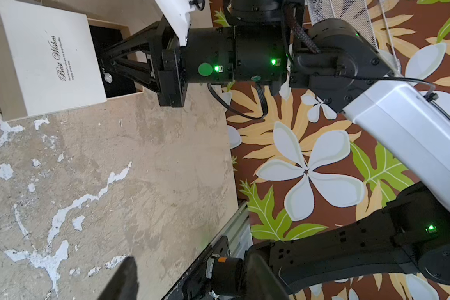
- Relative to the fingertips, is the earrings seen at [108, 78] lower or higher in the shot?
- Higher
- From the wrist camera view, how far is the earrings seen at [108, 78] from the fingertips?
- Approx. 0.272 metres
